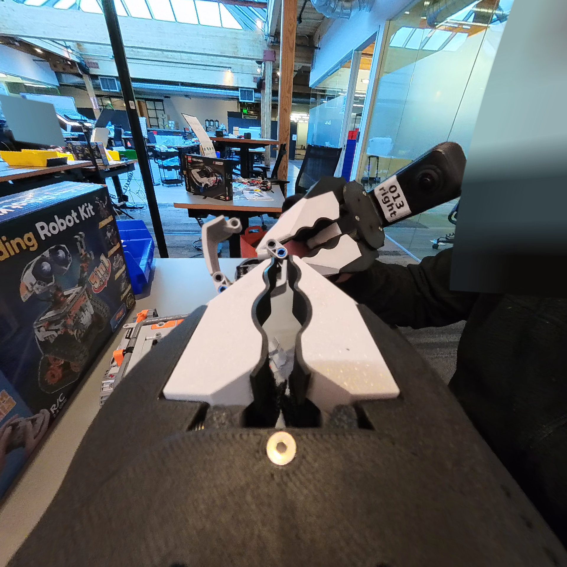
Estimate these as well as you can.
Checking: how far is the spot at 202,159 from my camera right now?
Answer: Roughly 164.8 cm
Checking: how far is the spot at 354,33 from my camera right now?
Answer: Roughly 395.3 cm
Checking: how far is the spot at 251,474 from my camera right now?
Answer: Roughly 4.5 cm
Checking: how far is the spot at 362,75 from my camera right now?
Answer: Roughly 410.2 cm
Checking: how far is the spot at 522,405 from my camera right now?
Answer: Roughly 25.2 cm
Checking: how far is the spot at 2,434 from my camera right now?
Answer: Roughly 21.9 cm
